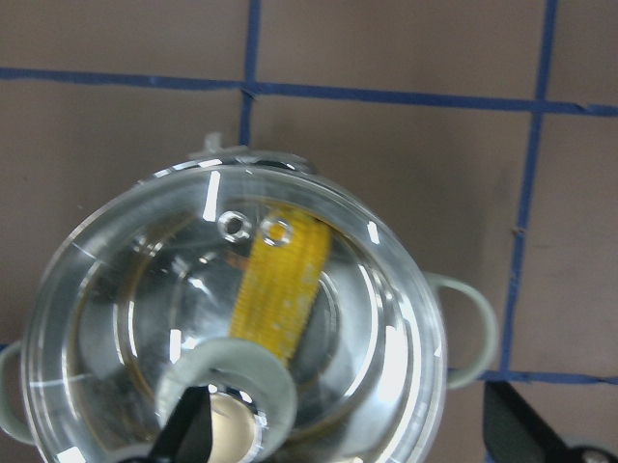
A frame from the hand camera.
Is the lid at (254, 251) leftward or rightward of the gripper? Tell me briefly. Left, that's it.
how far do I still have to push forward to be even with the lid
I need it in mm. A rough figure will do. Tell me briefly. The lid: 155 millimetres.
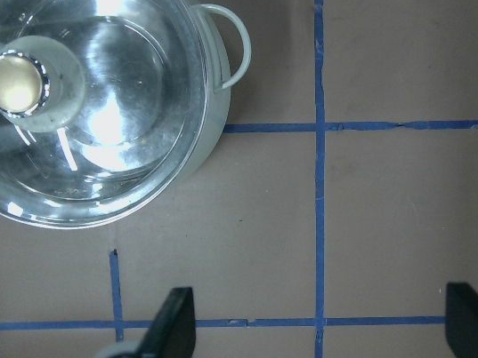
Is the lid at (103, 75) leftward or rightward of the gripper? Tell me briefly. Left, that's it.
how far do I still have to push forward to be even with the lid at (103, 75)
I need it in mm. A rough figure will do. Tell me briefly. The lid at (103, 75): 250 millimetres.
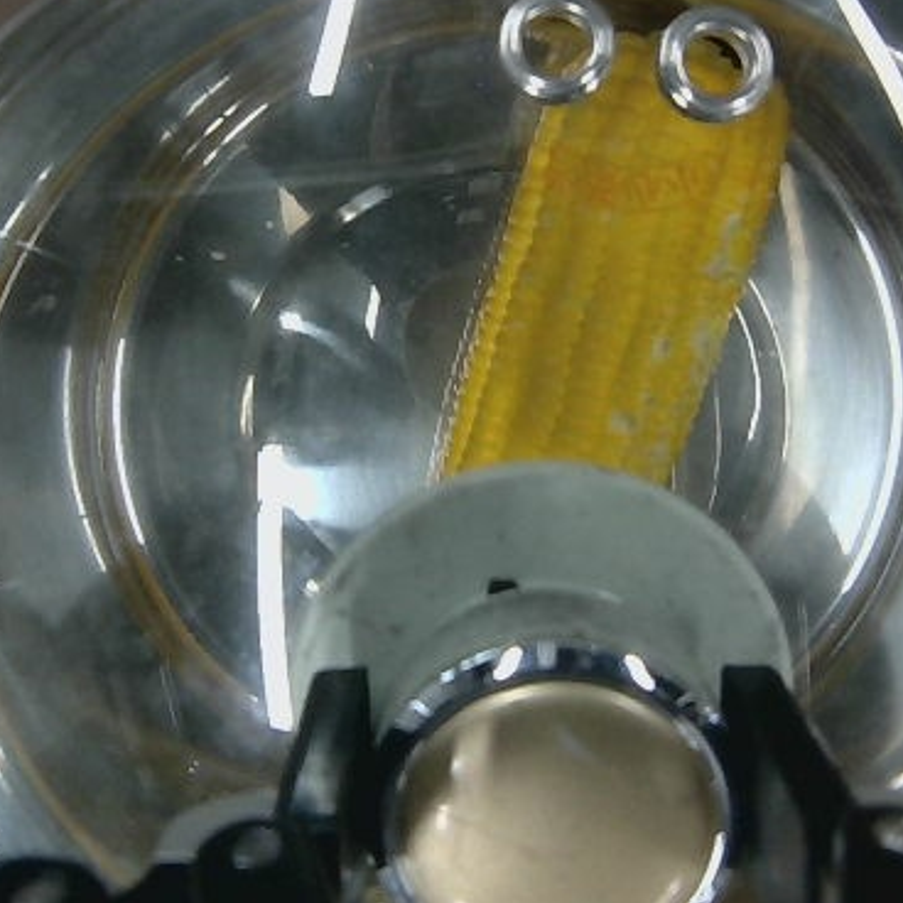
Is the lid leftward or rightward of the gripper? Tell me briefly. Left, that's it.
how far do I still have to push forward to be even with the corn
I need it in mm. A rough figure will do. Tell me briefly. The corn: 67 millimetres.
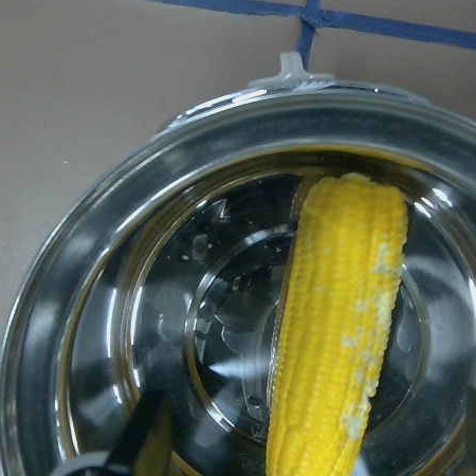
Is the corn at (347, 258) leftward or rightward of the gripper? Tell me briefly. Right, that's it.
how far do I still have to push forward to be even with the lid
I need it in mm. A rough figure will do. Tell me briefly. The lid: 90 millimetres.
